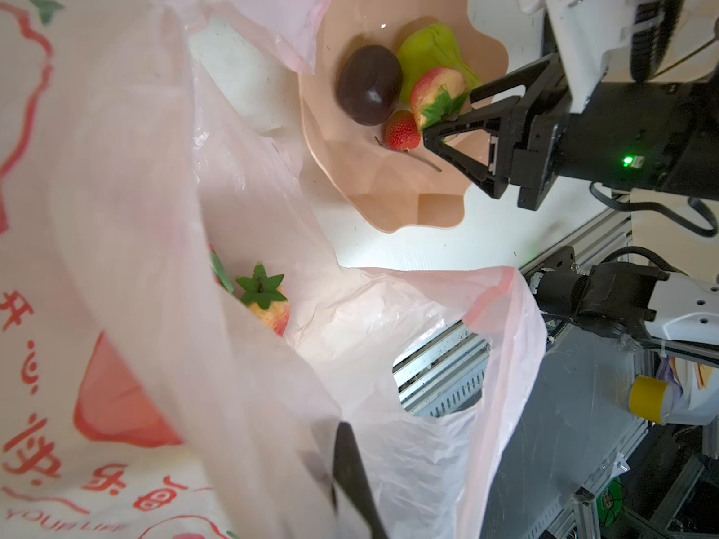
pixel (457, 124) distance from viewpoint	9.9 inches.
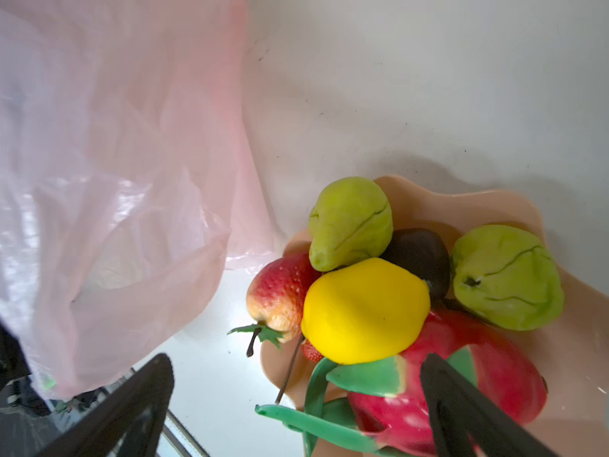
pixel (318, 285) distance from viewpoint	6.9 inches.
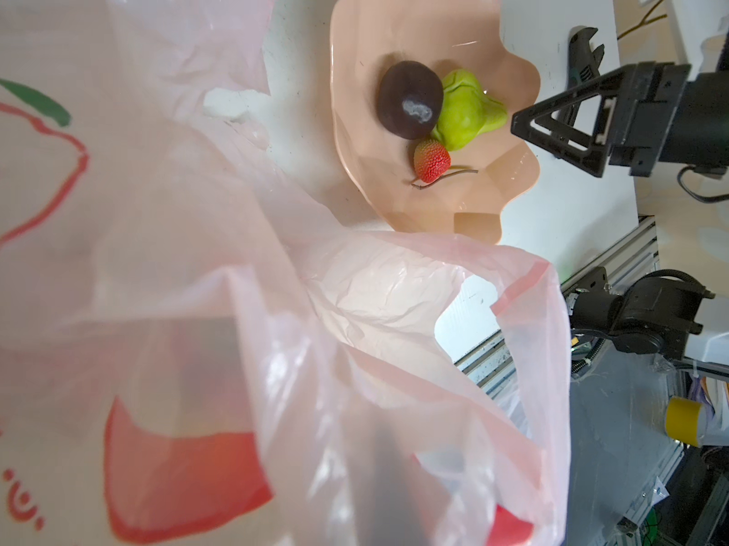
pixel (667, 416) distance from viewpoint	25.8 inches.
